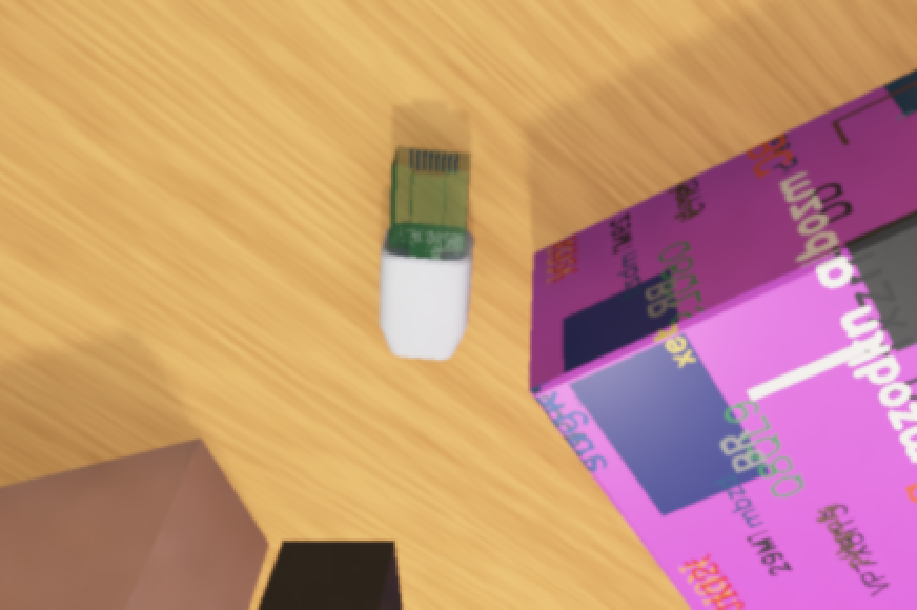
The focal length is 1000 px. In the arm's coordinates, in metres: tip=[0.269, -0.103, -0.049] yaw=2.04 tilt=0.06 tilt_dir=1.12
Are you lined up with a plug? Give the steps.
Plug: pixel (425, 253)
Spot straight below the gripper: (713, 370)
Offset right in the picture ~ -0.041 m
Offset up in the picture ~ 0.003 m
Picture right, in the arm's axes = (cos(yaw), sin(yaw)) = (cos(2.04), sin(2.04)) = (-0.452, 0.892)
Picture up, in the arm's axes = (-sin(yaw), cos(yaw)) = (-0.892, -0.452)
Move = offset right * picture right + offset up * picture up = -0.041 * (-0.452, 0.892) + 0.003 * (-0.892, -0.452) = (0.016, -0.038) m
New position = tip + move = (0.269, -0.103) + (0.016, -0.038) = (0.285, -0.141) m
Length of the move = sqrt(0.016**2 + (-0.038)**2) = 0.041 m
Lined up (within 0.02 m)? 0.041 >= 0.02, so no
